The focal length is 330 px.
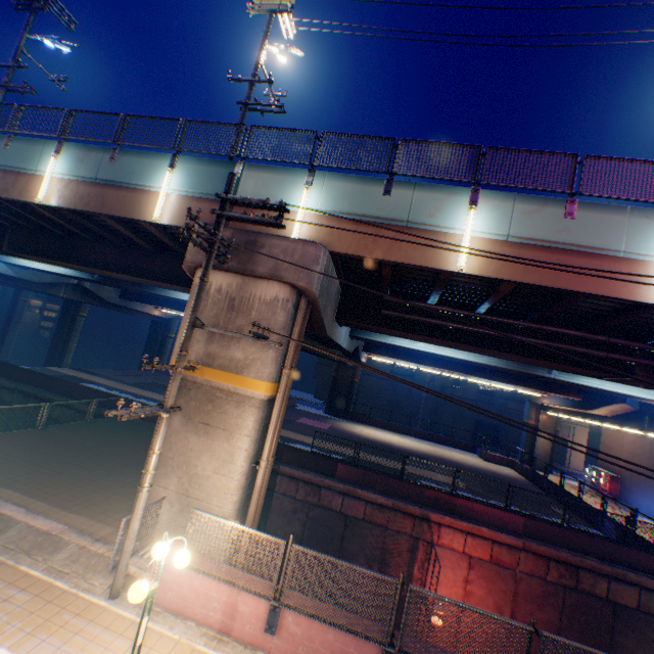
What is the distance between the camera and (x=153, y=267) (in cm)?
1502

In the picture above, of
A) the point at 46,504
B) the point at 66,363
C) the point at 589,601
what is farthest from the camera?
the point at 66,363

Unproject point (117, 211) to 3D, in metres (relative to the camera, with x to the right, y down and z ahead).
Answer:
(-7.45, -4.11, 11.60)

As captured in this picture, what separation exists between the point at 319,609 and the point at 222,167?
12392 millimetres

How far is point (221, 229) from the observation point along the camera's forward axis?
26.3 feet

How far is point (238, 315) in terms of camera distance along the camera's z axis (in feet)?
30.8

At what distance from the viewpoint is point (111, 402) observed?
65.7 ft

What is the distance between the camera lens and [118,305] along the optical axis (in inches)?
1389

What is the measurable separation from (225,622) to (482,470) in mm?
26805

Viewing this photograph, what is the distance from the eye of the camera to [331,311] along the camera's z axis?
40.0 ft

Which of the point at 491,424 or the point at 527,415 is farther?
the point at 491,424

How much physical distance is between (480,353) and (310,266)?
8500 millimetres

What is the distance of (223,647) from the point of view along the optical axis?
652cm

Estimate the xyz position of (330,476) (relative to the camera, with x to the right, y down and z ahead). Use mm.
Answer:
(188, 7876, 17203)

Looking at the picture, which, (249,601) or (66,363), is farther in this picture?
(66,363)

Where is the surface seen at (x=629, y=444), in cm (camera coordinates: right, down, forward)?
(2651, 1024, 2861)

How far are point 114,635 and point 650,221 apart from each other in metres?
15.5

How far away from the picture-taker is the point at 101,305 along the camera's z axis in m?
34.3

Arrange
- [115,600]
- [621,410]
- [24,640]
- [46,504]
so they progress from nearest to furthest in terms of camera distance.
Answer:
[24,640] < [115,600] < [46,504] < [621,410]

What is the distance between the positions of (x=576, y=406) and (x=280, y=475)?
24130mm

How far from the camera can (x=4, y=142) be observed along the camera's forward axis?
42.6 ft

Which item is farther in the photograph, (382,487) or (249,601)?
(382,487)

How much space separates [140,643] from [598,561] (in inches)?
719
